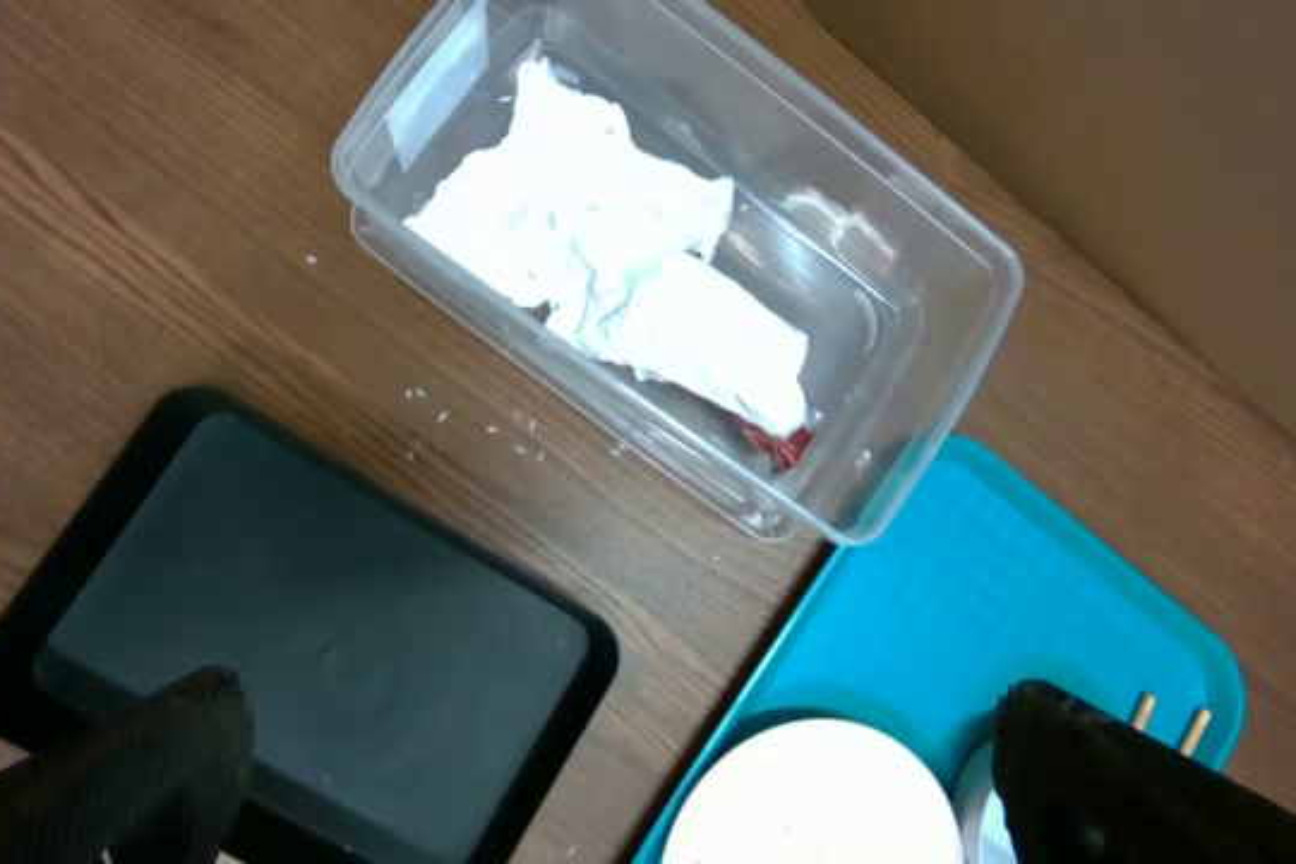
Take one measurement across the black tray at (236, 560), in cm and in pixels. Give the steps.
Real size ≈ 28.6 cm
Opposite edges: (61, 536), (532, 810)
Size in the image = √((532 - 61)² + (810 - 536)²) = 545 px
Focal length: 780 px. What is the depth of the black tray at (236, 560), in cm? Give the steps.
Distance from the camera = focal length × real size / size in the image = 780 × 28.6 / 545 = 40.9 cm
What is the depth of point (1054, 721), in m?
0.08
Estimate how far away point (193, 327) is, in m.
0.42
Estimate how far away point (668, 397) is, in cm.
46.5
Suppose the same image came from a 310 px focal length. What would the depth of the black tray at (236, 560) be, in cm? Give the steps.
Distance from the camera = focal length × real size / size in the image = 310 × 28.6 / 545 = 16.3 cm
